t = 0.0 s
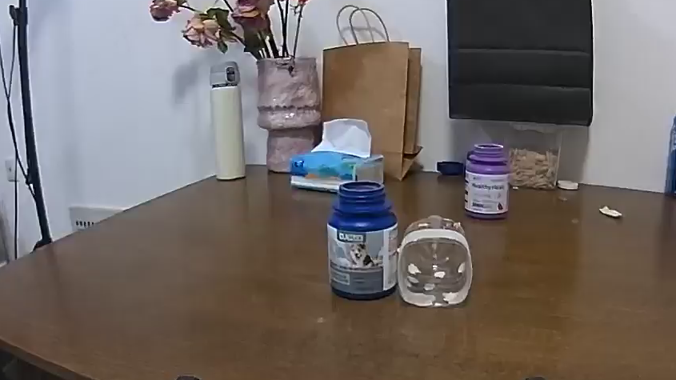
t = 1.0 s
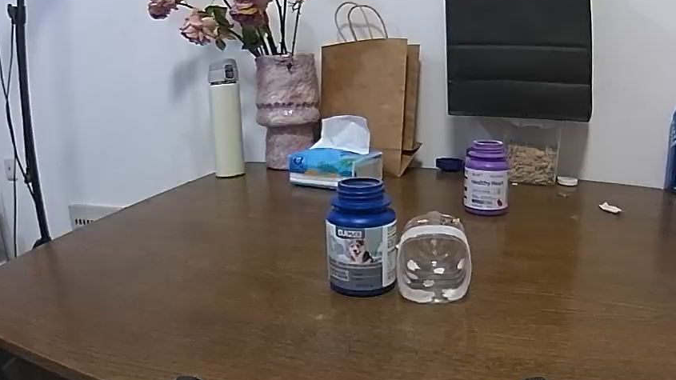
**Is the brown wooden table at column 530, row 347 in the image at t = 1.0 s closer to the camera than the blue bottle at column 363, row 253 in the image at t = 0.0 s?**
Yes.

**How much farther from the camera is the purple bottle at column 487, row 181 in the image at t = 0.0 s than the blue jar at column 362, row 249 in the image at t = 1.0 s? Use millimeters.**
228 millimetres.

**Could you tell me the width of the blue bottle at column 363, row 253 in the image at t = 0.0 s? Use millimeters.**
Roughly 63 millimetres.

